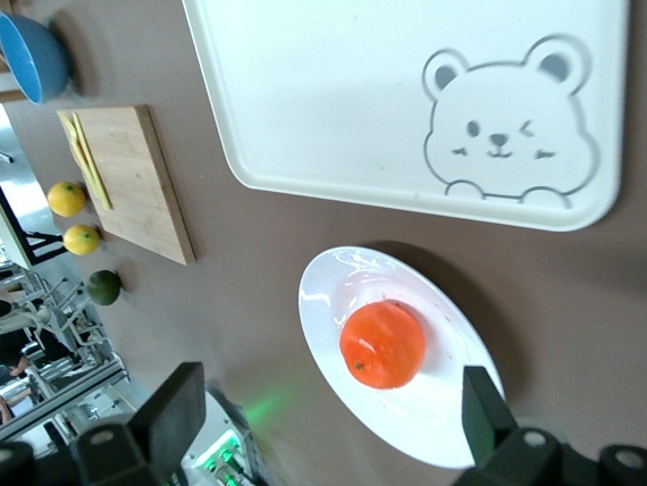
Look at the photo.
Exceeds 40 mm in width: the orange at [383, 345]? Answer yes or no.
yes

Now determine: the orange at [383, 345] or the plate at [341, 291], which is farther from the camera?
the plate

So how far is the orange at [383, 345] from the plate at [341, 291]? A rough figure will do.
about 3 in

